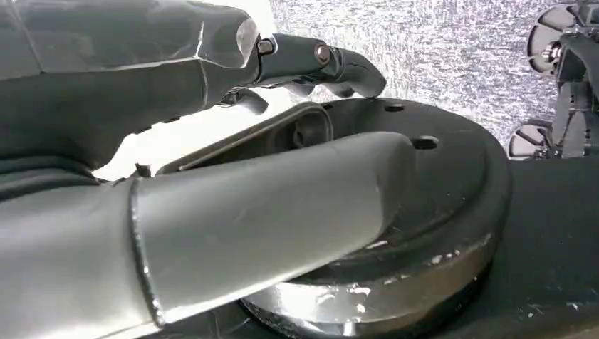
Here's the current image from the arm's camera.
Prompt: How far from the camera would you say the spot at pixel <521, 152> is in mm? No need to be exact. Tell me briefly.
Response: Its depth is about 653 millimeters.

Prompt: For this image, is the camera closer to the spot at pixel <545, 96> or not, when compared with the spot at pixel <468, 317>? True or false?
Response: false

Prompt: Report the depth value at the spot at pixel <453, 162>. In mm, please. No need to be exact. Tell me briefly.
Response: I'd say 97 millimeters.

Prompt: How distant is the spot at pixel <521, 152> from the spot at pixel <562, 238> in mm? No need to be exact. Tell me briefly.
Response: The distance is about 661 millimeters.

